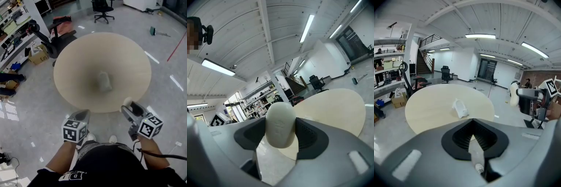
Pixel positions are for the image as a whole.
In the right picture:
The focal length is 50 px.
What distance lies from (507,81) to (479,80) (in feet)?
9.76

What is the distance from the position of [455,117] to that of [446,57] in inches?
235.04

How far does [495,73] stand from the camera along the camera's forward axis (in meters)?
5.08

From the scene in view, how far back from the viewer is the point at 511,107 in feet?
6.50

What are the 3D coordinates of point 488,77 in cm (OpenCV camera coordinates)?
(221.8, -170.3, 537.2)

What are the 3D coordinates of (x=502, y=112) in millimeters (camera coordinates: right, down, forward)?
(1202, 660, 1655)

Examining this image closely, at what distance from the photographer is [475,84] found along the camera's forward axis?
4358 millimetres

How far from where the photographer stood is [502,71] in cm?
472.9

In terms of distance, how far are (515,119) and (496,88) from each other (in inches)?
131.17

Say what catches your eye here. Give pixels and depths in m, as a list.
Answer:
- dish (460, 109): 0.405 m

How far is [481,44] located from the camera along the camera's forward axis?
2857 mm

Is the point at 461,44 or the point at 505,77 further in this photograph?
the point at 505,77

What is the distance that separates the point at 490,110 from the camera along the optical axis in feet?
1.72

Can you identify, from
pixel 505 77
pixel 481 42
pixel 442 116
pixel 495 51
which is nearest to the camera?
pixel 442 116

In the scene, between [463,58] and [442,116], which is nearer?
[442,116]

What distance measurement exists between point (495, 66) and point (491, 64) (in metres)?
0.46

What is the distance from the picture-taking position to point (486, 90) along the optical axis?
3.43 metres

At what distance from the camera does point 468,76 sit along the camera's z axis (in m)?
4.41
